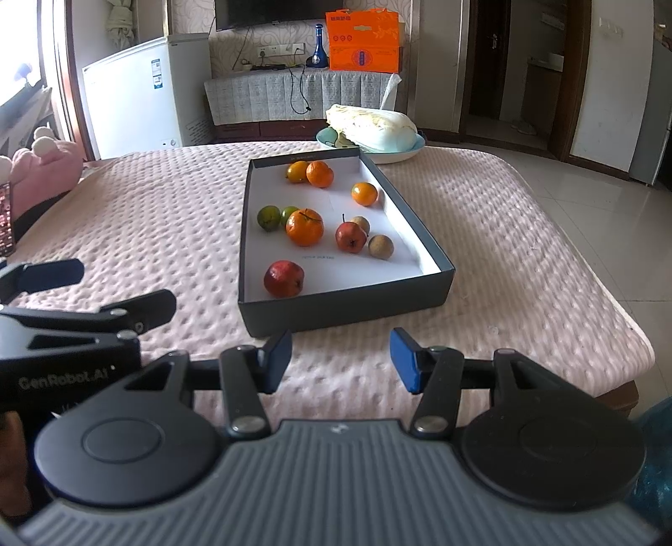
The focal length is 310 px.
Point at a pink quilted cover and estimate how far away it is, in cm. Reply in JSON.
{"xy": [152, 220], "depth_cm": 39.3}
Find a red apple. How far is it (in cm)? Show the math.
Position in the image: (283, 279)
Endpoints: (263, 278), (303, 278)
Apparent size = 303 − 263 = 40 px
True size ≈ 3.4 cm
Distance = focal length × true size / apparent size = 310 × 3.4 / 40 = 26.4 cm
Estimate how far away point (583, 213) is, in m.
1.441
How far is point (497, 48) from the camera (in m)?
2.430
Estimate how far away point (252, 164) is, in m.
0.441
